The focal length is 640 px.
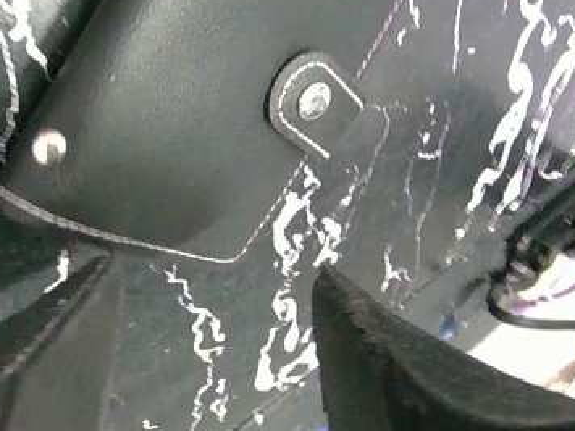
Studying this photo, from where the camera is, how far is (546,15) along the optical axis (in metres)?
0.269

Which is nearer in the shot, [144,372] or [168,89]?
[168,89]

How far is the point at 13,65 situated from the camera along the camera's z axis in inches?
4.56

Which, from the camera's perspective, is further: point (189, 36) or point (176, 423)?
point (176, 423)

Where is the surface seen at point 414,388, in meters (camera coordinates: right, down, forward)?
(0.015, 0.021, 0.079)

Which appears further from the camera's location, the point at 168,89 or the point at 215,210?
the point at 215,210

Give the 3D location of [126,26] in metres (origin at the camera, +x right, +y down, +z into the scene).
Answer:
(-0.031, -0.036, 0.118)

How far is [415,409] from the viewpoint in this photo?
0.247ft

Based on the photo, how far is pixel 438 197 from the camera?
0.291 meters

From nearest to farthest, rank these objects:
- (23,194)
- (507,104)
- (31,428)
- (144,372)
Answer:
(31,428) → (23,194) → (144,372) → (507,104)

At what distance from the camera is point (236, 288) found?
214 mm

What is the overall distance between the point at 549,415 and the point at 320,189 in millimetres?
156

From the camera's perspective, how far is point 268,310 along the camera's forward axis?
0.237 metres

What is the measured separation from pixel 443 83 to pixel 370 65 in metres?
0.049

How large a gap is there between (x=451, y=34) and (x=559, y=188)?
231 millimetres

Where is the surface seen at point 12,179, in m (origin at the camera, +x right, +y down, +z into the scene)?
(-0.055, -0.007, 0.121)

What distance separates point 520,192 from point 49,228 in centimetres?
29.8

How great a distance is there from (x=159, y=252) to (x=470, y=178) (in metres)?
0.190

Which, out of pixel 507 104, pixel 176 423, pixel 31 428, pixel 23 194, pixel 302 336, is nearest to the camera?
pixel 31 428

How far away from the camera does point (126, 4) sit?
0.117 metres

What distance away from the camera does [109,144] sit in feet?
0.414

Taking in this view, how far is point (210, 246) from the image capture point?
17.0 cm

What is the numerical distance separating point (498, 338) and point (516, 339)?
0.054 m
